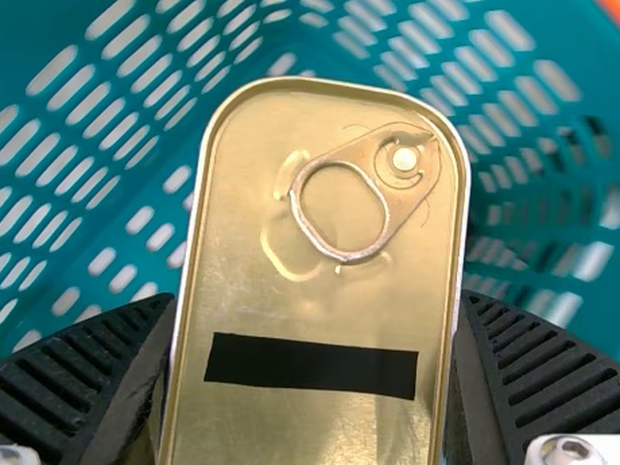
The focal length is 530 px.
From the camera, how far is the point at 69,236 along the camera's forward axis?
334 mm

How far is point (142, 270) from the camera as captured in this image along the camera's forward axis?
36.3 centimetres

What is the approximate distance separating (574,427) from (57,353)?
0.088 metres

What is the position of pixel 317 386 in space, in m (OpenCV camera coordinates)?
(0.002, 0.033, 0.111)

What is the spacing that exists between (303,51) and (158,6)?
0.482ft

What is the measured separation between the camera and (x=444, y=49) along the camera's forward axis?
11.78 inches

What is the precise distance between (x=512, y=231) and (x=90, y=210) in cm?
26.1

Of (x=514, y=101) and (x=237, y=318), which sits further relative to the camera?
(x=514, y=101)

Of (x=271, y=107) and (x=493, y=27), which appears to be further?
(x=493, y=27)

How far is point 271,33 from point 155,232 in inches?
6.13

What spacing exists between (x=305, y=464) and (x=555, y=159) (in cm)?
24.2

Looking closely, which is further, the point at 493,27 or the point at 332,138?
the point at 493,27

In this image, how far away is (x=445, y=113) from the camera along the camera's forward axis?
0.347 metres

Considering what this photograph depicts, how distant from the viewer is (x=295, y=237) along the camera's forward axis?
0.386 ft

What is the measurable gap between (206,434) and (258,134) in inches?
2.61

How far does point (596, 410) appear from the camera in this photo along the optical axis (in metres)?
0.076

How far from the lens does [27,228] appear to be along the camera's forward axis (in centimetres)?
29.4

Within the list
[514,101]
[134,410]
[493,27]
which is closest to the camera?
[134,410]

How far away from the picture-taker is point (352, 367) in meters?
0.112

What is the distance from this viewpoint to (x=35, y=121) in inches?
9.44

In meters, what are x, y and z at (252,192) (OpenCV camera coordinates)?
(-0.013, -0.009, 0.119)

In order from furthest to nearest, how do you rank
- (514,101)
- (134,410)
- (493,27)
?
(514,101), (493,27), (134,410)

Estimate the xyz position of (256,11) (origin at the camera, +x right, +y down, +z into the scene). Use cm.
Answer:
(-3.2, -13.5, 33.1)
